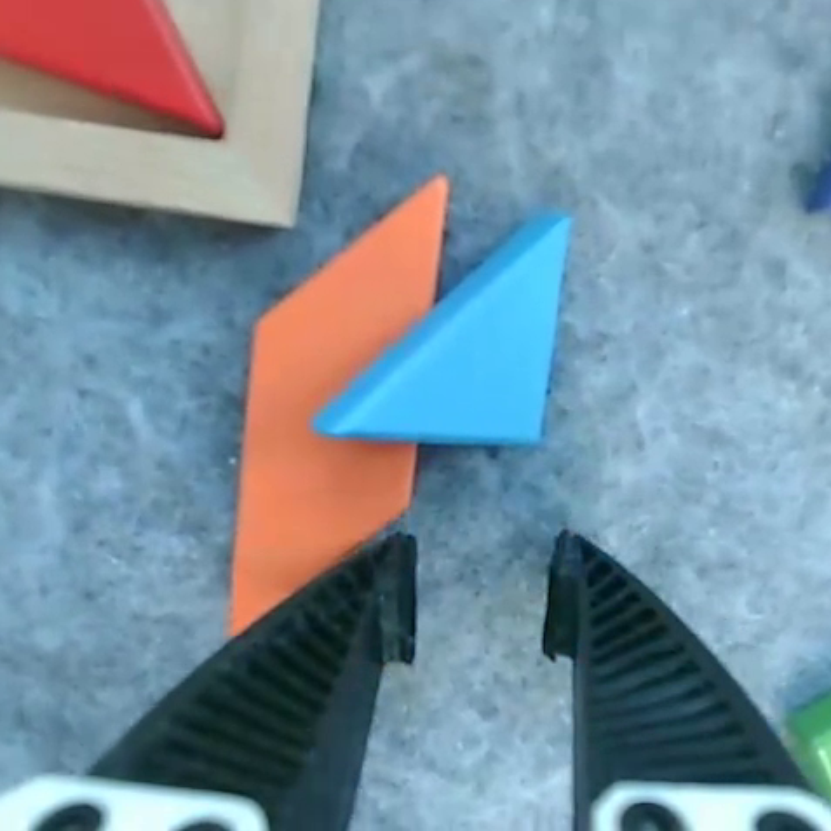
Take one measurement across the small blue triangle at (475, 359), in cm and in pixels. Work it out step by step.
Physical size ≈ 2.4 cm
Edge pixels: (430, 310), (543, 431)
Size in pixels = √((543 − 430)² + (431 − 310)²) = 166 px
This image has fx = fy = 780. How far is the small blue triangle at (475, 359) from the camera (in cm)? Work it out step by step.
Depth = focal length × physical size ÷ size in pixels = 780 × 2.4 ÷ 166 = 11.3 cm
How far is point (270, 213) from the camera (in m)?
0.110
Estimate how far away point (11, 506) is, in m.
0.121
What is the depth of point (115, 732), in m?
0.127
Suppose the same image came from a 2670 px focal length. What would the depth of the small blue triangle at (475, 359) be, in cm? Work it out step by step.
Depth = focal length × physical size ÷ size in pixels = 2670 × 2.4 ÷ 166 = 38.6 cm
